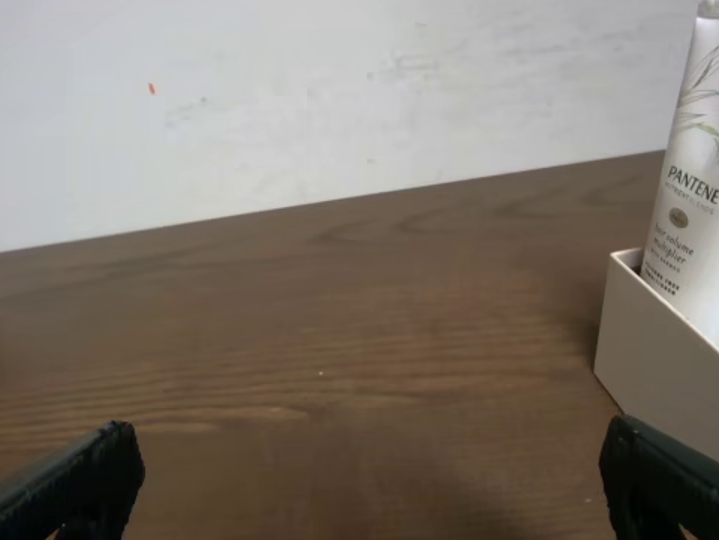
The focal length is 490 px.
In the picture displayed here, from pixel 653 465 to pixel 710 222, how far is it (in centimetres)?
17.3

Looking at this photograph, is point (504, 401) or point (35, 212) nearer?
point (504, 401)

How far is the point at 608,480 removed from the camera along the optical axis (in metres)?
0.093

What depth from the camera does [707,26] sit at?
0.199 m

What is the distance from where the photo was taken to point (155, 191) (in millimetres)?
615

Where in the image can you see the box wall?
(685, 375)

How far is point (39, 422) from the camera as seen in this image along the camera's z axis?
0.361 m

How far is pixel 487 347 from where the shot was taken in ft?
1.170

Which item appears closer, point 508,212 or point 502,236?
point 502,236

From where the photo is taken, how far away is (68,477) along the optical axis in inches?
2.88

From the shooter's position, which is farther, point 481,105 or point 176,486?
point 481,105

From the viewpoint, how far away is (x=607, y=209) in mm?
498

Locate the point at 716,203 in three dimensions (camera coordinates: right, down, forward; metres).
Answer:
(0.150, -0.028, 0.202)

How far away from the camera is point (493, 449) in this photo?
284 millimetres

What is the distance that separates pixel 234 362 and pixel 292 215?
0.866 feet

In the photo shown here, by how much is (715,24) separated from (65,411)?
0.455m

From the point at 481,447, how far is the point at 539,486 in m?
0.038

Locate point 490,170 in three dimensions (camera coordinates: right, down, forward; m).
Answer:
(0.165, -0.125, 0.612)
